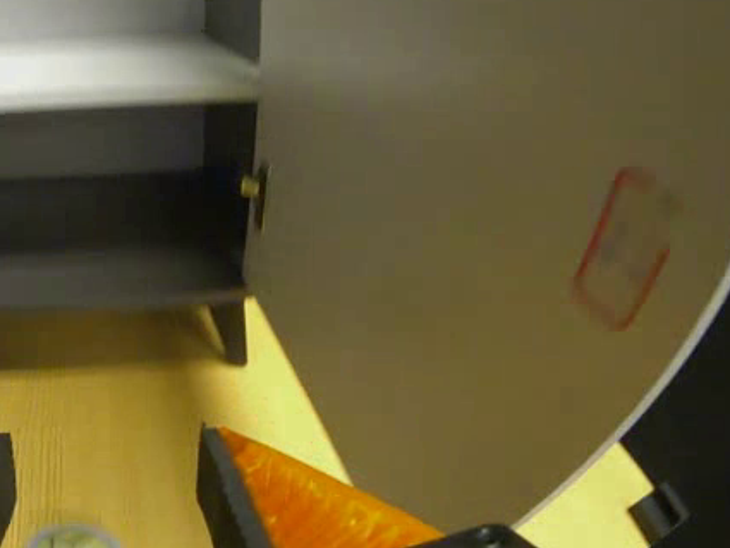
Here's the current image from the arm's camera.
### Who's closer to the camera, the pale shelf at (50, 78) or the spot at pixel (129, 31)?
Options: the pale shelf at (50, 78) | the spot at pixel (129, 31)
the pale shelf at (50, 78)

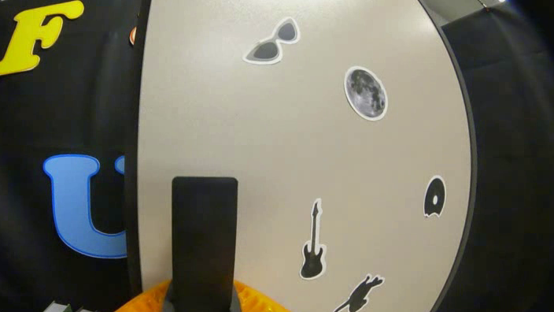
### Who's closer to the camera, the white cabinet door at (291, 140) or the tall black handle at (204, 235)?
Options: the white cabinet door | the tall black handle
the tall black handle

